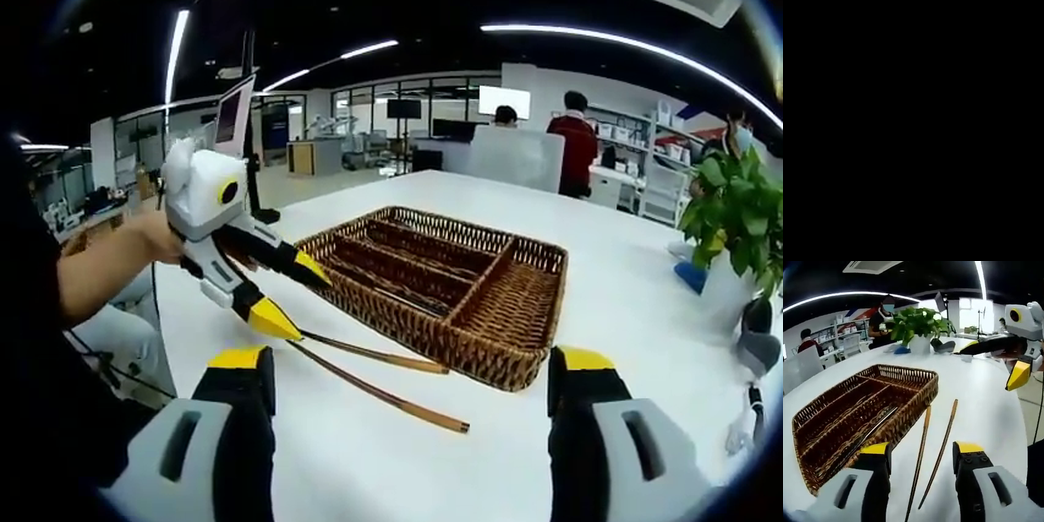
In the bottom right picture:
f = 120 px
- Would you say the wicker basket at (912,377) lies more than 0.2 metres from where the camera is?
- yep
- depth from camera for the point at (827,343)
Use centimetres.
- Close to 290 centimetres.
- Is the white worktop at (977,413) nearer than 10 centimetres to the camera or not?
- nope
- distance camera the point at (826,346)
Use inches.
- About 115 inches from the camera.
